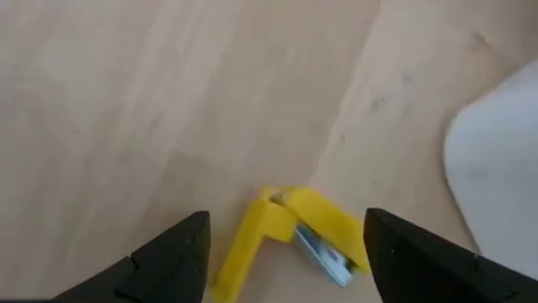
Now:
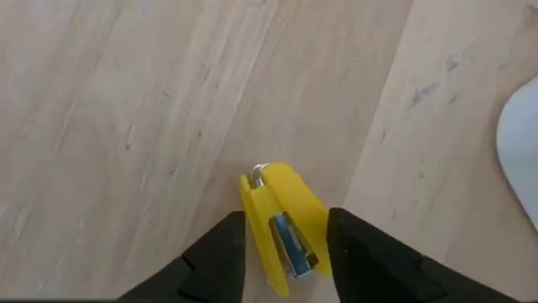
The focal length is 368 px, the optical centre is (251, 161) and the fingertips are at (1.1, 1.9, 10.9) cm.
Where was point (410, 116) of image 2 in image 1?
[367, 123]
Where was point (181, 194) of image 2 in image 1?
[132, 186]
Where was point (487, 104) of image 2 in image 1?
[435, 120]
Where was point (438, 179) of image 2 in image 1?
[391, 188]
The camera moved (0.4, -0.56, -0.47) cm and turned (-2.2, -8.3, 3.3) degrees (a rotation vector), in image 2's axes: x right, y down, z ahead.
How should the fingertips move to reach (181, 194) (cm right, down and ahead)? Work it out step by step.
Match in image 1: (132, 186)
Lens distortion: small
Without the rotation = (132, 186) rotated by (2.2, 8.3, -3.3) degrees = (190, 176)
Disparity in y = 176 - 194 = -18 px
Pixels from centre = 176 - 161 = 15 px
Depth = (focal length × move down - pixels from centre × move ahead) / disparity = (368 × (-0.56) - 15 × (-0.47)) / (-18) = (-206.08 - (-7.05)) / (-18) = -199.03 / (-18) = 11.1 cm
Right of the camera = (x - centre x) × depth / focal length = (181 - 251) × 11.1 / 368 = -2.1 cm
Down from the camera = (y - centre y) × depth / focal length = (194 - 161) × 11.1 / 368 = 1.0 cm
Offset = (right, down, depth) - fingertips = (-2.1, 1.0, 11.1) - (1.1, 1.9, 10.9) = (-3.2, -0.9, 0.2) cm
Between the fingers? maybe
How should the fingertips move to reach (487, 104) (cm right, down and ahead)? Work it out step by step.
Match in image 1: (435, 120)
Lens distortion: small
Without the rotation = (435, 120) rotated by (2.2, 8.3, -3.3) degrees = (505, 88)
Disparity in x = 505 - 487 = 18 px
Pixels from centre = 505 - 251 = 254 px
Depth = (focal length × move right - pixels from centre × move ahead) / disparity = (368 × 0.4 - 254 × (-0.47)) / 18 = (147.2 - (-119.38)) / 18 = 266.58 / 18 = 14.8 cm
Right of the camera = (x - centre x) × depth / focal length = (487 - 251) × 14.8 / 368 = 9.5 cm
Down from the camera = (y - centre y) × depth / focal length = (104 - 161) × 14.8 / 368 = -2.3 cm
Offset = (right, down, depth) - fingertips = (9.5, -2.3, 14.8) - (1.1, 1.9, 10.9) = (8.4, -4.2, 3.9) cm
Between the fingers? no
